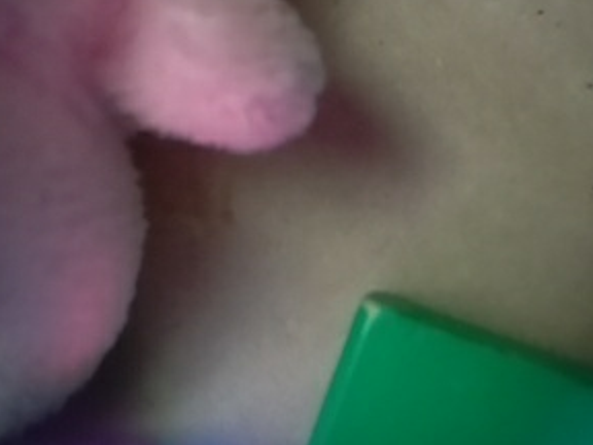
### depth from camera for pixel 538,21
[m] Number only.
0.074

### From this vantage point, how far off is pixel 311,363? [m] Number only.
0.077

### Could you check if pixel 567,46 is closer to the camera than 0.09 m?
yes

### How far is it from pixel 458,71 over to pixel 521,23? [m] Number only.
0.009

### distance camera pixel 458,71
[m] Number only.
0.075

